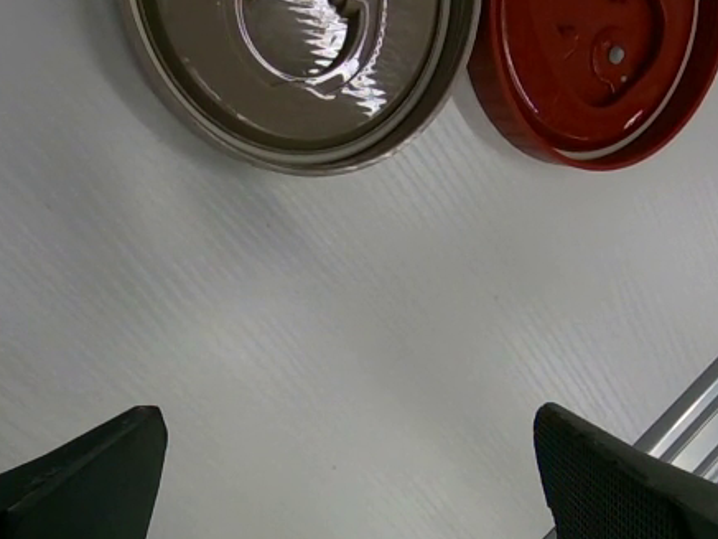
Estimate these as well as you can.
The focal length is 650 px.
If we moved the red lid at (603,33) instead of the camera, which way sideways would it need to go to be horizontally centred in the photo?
Left.

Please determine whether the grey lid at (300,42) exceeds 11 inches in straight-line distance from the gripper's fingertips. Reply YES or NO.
NO.

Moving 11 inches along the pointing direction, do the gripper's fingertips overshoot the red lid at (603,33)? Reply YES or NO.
YES.

